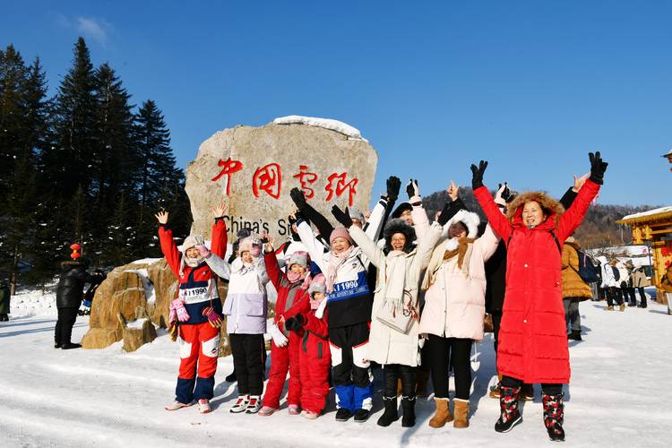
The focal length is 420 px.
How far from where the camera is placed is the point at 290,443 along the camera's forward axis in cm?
298

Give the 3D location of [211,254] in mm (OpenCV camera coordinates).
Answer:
(-1155, 286, 3918)

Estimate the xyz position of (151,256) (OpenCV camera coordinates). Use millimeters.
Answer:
(-9565, 1699, 22031)

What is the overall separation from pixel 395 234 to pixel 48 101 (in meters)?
33.3

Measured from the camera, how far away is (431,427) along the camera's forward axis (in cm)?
312

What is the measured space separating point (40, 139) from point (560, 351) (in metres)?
32.8

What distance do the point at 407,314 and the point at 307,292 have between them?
0.93m

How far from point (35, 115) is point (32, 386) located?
29.3 metres

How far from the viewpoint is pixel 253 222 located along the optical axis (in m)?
7.16

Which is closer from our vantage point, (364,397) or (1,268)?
(364,397)

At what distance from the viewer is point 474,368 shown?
4.67m

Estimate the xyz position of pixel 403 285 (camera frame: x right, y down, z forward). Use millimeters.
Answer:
(517, 469, 3238)

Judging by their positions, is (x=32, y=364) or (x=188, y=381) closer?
(x=188, y=381)

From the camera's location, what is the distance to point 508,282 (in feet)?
10.1

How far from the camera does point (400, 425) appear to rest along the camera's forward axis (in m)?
3.22

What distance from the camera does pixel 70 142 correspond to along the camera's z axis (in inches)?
1106

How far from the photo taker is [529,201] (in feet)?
10.2

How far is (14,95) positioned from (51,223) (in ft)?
35.9

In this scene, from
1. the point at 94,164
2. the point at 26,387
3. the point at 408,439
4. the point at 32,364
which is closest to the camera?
the point at 408,439

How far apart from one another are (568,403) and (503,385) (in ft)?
3.43

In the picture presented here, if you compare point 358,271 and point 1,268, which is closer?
point 358,271

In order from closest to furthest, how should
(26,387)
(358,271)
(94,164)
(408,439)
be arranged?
(408,439) < (358,271) < (26,387) < (94,164)

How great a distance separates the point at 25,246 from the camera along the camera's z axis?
21250mm
